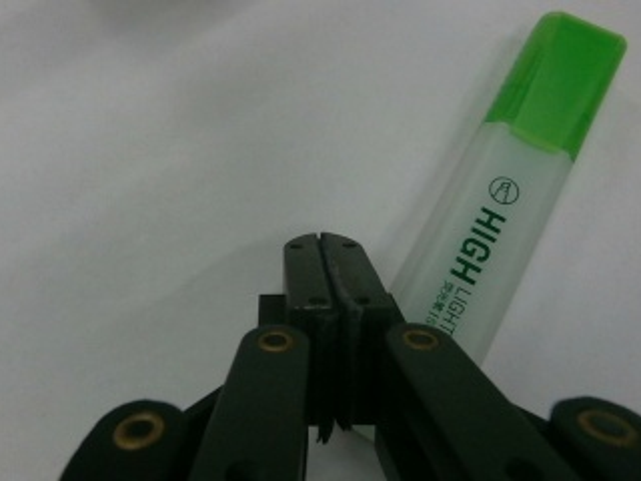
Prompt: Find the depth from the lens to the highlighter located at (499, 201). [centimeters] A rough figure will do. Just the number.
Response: 12

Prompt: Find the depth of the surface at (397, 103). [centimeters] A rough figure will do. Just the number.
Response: 13

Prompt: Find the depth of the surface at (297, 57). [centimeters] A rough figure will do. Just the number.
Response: 13

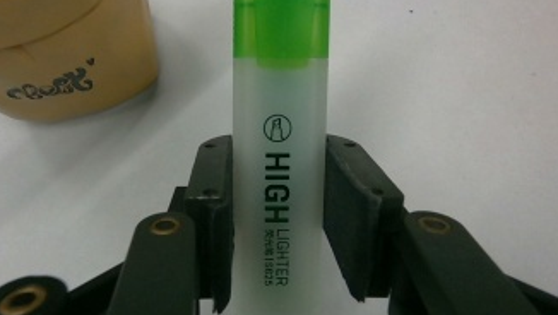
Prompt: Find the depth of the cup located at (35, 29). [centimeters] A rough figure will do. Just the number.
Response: 11

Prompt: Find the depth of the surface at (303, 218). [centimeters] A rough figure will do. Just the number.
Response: 9

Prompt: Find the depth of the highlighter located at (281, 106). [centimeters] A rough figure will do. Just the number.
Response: 8

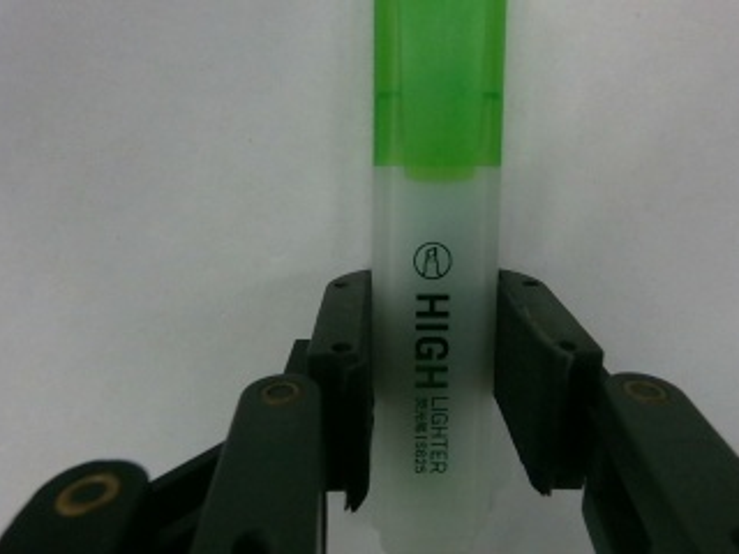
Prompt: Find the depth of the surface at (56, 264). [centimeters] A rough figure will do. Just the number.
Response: 11

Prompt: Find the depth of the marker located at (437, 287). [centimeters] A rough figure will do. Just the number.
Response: 8

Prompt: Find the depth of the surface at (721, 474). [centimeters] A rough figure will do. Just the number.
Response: 5

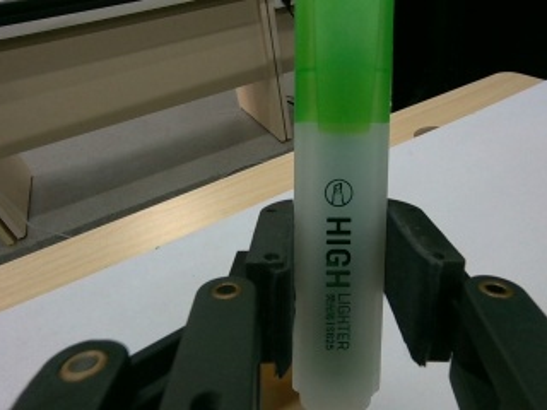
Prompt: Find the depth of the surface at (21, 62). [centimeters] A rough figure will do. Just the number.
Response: 128

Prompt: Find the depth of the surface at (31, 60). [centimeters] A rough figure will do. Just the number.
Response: 128

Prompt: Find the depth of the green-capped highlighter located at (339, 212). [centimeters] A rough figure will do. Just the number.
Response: 8

